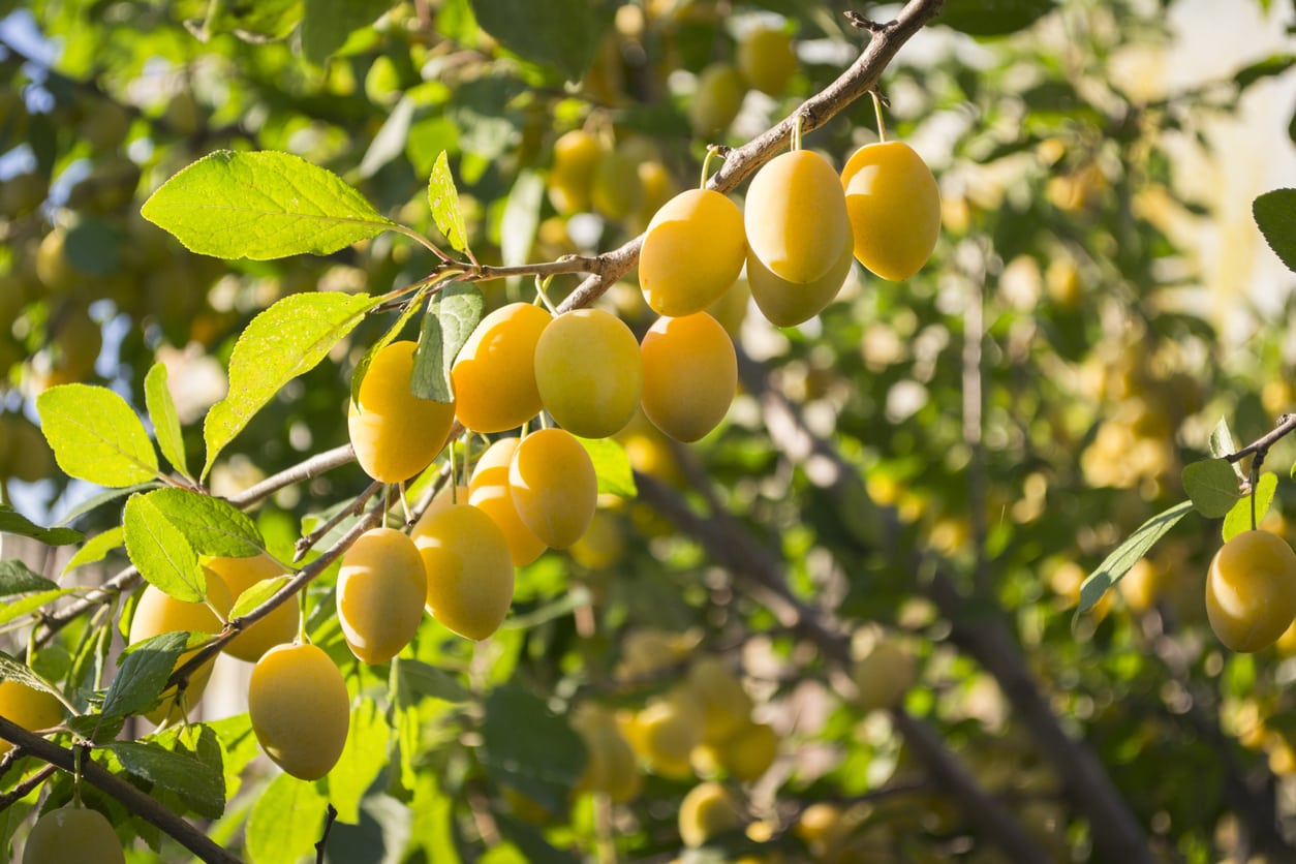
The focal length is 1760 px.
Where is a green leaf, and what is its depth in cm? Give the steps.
Position in the image: (261, 208)
Opposite edges: (146, 203), (394, 223)
Size in the image = √((394 - 146)² + (223 - 203)²) = 249 px
True size ≈ 6.0 cm
Depth = focal length · true size / size in the image = 1760 · 6.0 / 249 = 42.4 cm
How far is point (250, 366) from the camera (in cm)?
41.2
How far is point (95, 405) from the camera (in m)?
0.477
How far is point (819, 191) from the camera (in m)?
0.405
